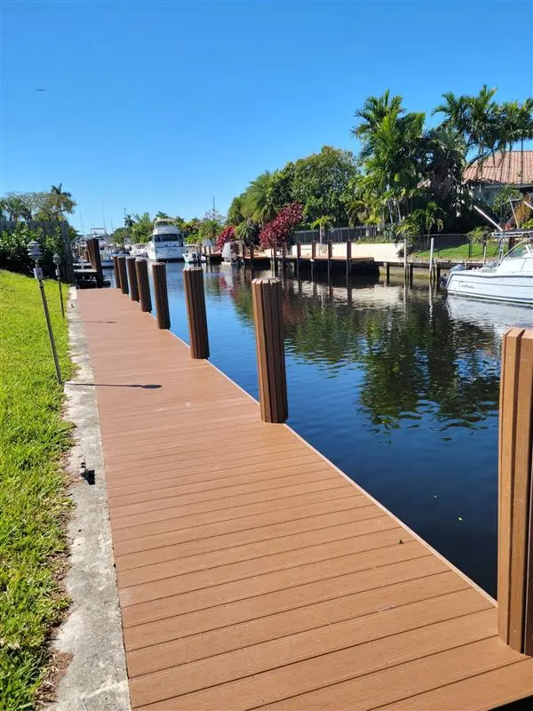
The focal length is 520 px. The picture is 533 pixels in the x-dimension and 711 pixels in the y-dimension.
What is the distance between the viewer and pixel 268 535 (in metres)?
3.46

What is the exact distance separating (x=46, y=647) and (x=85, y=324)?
11.4 metres

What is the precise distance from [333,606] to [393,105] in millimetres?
36111

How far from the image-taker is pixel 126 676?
2369 mm

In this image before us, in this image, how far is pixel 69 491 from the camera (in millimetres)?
4090

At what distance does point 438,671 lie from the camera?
235 centimetres

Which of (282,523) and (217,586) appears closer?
(217,586)

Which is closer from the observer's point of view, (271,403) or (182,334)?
(271,403)

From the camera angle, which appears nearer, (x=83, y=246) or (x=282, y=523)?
(x=282, y=523)

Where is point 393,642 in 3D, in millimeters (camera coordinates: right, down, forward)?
(618, 1389, 2510)

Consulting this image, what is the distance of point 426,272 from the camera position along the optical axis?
29.6m

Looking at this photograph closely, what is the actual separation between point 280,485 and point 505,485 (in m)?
2.10

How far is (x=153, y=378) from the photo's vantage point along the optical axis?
7.81 meters

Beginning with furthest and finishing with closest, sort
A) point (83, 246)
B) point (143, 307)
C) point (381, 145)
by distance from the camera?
point (83, 246), point (381, 145), point (143, 307)

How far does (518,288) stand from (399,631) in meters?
19.0

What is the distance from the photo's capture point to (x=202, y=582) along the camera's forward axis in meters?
2.99

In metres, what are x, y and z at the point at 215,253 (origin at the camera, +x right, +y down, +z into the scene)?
(-5.84, -11.62, 59.12)

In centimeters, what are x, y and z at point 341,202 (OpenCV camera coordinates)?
(646, -1318, 4450)

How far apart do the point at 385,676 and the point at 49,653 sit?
5.20 feet

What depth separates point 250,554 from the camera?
3.26m

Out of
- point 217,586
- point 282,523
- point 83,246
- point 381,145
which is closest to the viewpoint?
point 217,586

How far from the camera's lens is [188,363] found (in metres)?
8.68

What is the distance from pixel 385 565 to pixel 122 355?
7.33 meters
